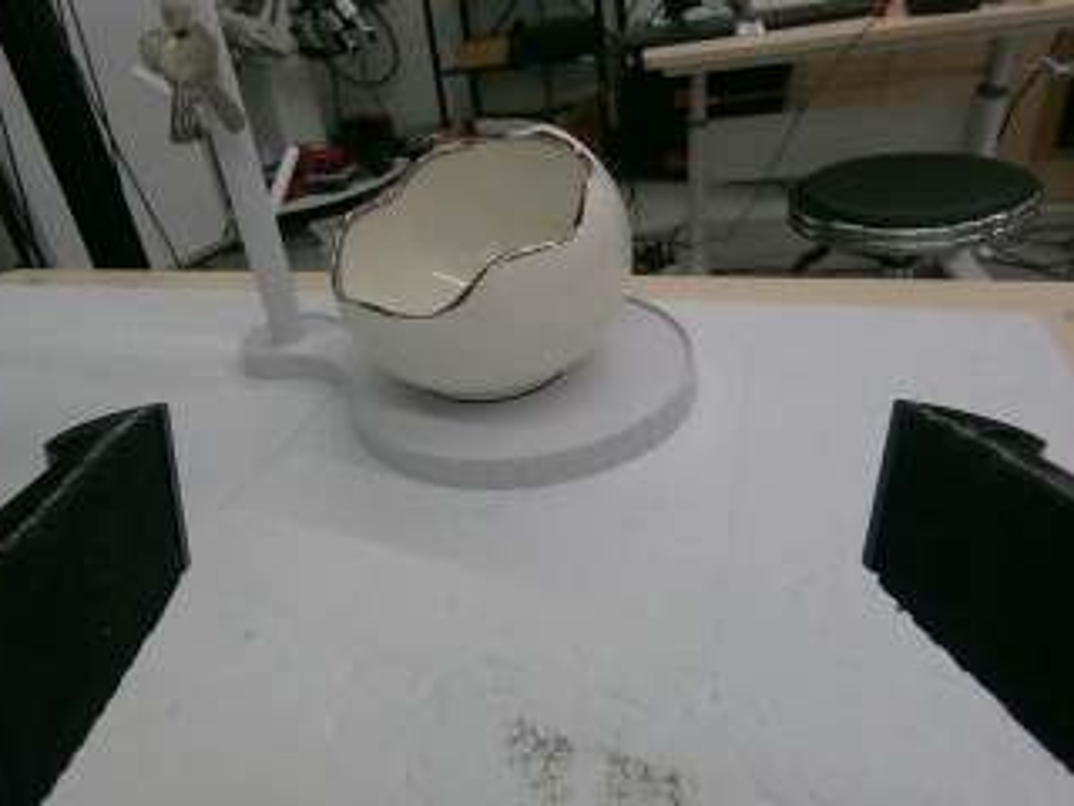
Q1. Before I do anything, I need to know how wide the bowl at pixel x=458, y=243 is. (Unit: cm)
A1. 12.3 centimeters

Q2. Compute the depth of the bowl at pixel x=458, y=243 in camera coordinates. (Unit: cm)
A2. 36.4 centimeters

